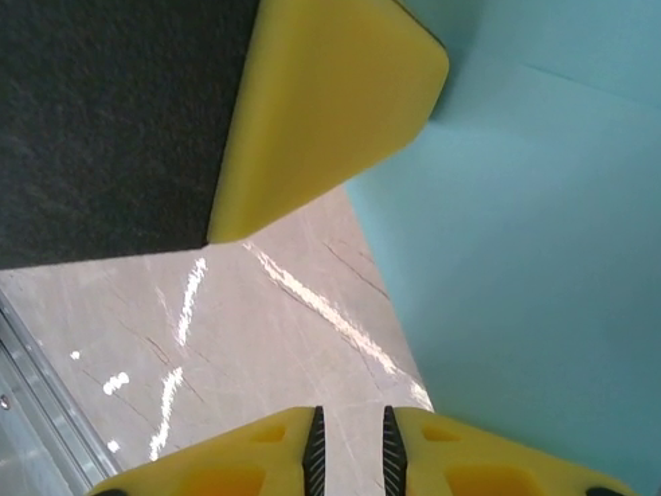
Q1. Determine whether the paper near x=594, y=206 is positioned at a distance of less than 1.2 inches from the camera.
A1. no

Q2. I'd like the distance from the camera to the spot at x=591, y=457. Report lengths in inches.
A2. 3.2 inches

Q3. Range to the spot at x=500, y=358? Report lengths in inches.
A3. 3.5 inches

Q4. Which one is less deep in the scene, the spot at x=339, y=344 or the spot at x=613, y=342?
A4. the spot at x=613, y=342

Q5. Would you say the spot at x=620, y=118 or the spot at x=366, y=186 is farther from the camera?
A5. the spot at x=366, y=186

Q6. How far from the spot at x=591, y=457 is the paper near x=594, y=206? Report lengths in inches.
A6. 1.6 inches

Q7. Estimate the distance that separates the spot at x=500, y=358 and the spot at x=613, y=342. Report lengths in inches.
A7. 0.7 inches

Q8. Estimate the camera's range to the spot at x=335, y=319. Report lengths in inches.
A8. 4.5 inches

